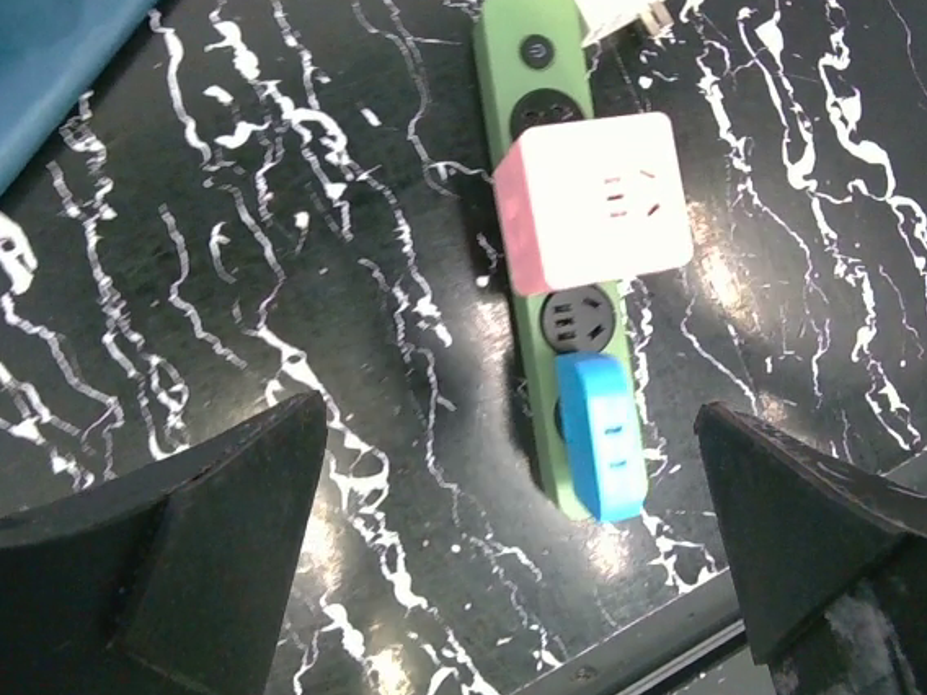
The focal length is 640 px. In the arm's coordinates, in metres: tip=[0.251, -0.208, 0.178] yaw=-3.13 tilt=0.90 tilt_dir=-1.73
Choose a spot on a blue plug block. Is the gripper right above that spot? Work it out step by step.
Blue plug block: at (596, 400)
Spot straight below the gripper: (449, 369)
Error right in the picture ≈ 0.046 m
Error up in the picture ≈ -0.007 m
Picture right, in the arm's axes = (cos(yaw), sin(yaw)) = (cos(-3.13), sin(-3.13)) = (-1.000, -0.012)
Picture up, in the arm's axes = (-sin(yaw), cos(yaw)) = (0.012, -1.000)
Move = error right × picture right + error up × picture up = 0.046 × (-1.000, -0.012) + (-0.007) × (0.012, -1.000) = (-0.046, 0.006) m
New position = tip + move = (0.251, -0.208) + (-0.046, 0.006) = (0.205, -0.202) m
Length of the move = √((-0.046)² + 0.006²) = 0.046 m
Lined up (within 0.02 m)? 0.046 ≥ 0.02, so no
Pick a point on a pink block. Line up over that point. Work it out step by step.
Pink block: at (589, 194)
Spot straight below the gripper: (449, 369)
Error right in the picture ≈ 0.042 m
Error up in the picture ≈ 0.069 m
Picture right, in the arm's axes = (cos(yaw), sin(yaw)) = (cos(-3.13), sin(-3.13)) = (-1.000, -0.012)
Picture up, in the arm's axes = (-sin(yaw), cos(yaw)) = (0.012, -1.000)
Move = error right × picture right + error up × picture up = 0.042 × (-1.000, -0.012) + 0.069 × (0.012, -1.000) = (-0.041, -0.070) m
New position = tip + move = (0.251, -0.208) + (-0.041, -0.070) = (0.210, -0.278) m
Length of the move = √((-0.041)² + (-0.070)²) = 0.081 m
Lined up already (within 0.02 m)? 0.081 ≥ 0.02, so no
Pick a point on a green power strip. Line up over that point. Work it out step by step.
Green power strip: at (527, 33)
Spot straight below the gripper: (449, 369)
Error right in the picture ≈ 0.031 m
Error up in the picture ≈ 0.156 m
Picture right, in the arm's axes = (cos(yaw), sin(yaw)) = (cos(-3.13), sin(-3.13)) = (-1.000, -0.012)
Picture up, in the arm's axes = (-sin(yaw), cos(yaw)) = (0.012, -1.000)
Move = error right × picture right + error up × picture up = 0.031 × (-1.000, -0.012) + 0.156 × (0.012, -1.000) = (-0.029, -0.156) m
New position = tip + move = (0.251, -0.208) + (-0.029, -0.156) = (0.222, -0.364) m
Length of the move = √((-0.029)² + (-0.156)²) = 0.159 m
Lined up already (within 0.02 m)? 0.159 ≥ 0.02, so no
